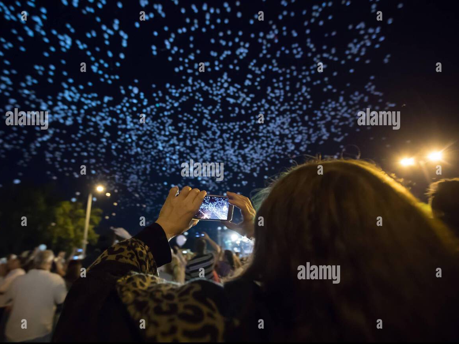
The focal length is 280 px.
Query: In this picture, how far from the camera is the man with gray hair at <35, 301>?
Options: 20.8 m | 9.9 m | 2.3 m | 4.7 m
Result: 2.3 m
